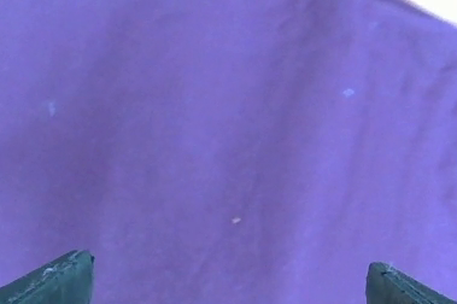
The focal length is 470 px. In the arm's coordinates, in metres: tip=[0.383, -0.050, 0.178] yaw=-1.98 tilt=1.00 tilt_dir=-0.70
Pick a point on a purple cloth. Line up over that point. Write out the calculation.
Purple cloth: pixel (175, 94)
Going straight down, the gripper lands at: (127, 248)
Gap right in the picture ≈ 0.027 m
Gap up in the picture ≈ 0.101 m
Picture right, in the arm's axes = (cos(yaw), sin(yaw)) = (cos(-1.98), sin(-1.98)) = (-0.398, -0.917)
Picture up, in the arm's axes = (-sin(yaw), cos(yaw)) = (0.917, -0.398)
Move = gap right · picture right + gap up · picture up = 0.027 · (-0.398, -0.917) + 0.101 · (0.917, -0.398) = (0.082, -0.065) m
Goal = tip + move = (0.383, -0.050) + (0.082, -0.065) = (0.465, -0.115) m
Length of the move = √(0.082² + (-0.065)²) = 0.105 m
Lined up already (within 0.02 m)? 0.105 ≥ 0.02, so no
